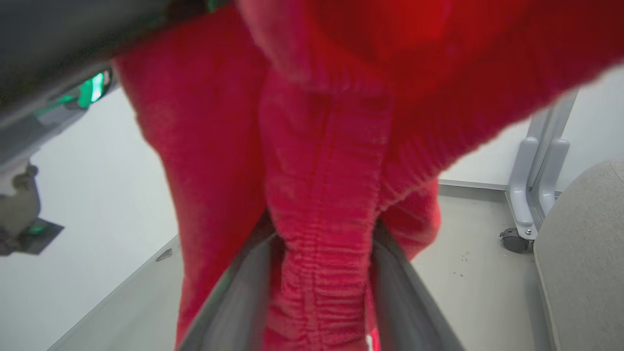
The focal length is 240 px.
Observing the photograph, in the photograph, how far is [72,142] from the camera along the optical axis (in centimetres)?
50.1

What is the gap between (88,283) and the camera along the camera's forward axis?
55.3 cm

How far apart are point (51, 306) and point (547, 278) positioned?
0.990 m

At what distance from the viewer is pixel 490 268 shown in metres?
0.565

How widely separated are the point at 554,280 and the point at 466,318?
0.186 meters

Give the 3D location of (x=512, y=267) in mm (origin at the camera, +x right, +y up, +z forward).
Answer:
(482, -222, 558)

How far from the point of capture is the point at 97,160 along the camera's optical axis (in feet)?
1.791

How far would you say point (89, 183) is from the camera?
1.765 ft

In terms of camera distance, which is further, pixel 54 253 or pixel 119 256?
pixel 119 256

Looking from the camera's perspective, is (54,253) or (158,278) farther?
(158,278)

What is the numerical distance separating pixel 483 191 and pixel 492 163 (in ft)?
0.524

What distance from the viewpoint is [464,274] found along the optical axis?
0.566 metres

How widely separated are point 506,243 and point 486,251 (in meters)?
0.054

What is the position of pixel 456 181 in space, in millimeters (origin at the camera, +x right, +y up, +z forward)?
(460, -20, 750)

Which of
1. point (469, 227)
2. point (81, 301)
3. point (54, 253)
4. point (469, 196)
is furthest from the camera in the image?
point (469, 196)

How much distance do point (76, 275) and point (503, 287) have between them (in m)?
0.978

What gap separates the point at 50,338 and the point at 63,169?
382 millimetres

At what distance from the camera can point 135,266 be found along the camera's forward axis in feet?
2.119

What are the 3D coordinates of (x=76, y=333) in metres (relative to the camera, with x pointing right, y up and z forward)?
(-0.633, -0.429, 0.608)

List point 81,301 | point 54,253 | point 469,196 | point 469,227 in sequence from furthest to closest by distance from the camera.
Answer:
point 469,196 → point 469,227 → point 81,301 → point 54,253

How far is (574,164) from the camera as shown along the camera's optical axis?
1.938 feet

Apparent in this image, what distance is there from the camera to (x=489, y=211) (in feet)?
2.354

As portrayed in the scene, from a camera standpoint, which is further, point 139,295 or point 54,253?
point 139,295
